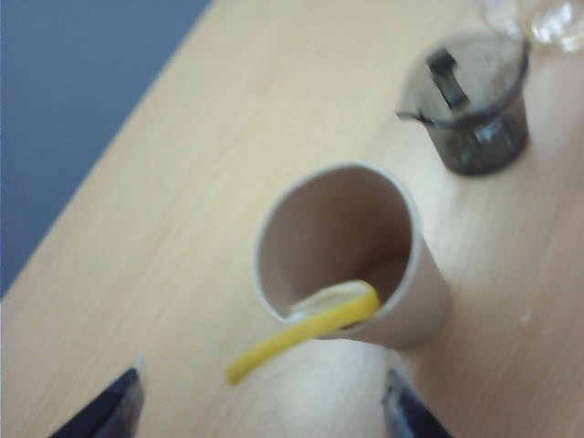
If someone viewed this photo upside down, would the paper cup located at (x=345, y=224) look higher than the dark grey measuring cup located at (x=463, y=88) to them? yes
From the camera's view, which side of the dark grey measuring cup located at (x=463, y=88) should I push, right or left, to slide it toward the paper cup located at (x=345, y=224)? right
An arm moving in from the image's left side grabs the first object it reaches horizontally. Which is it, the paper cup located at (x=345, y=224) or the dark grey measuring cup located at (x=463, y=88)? the paper cup
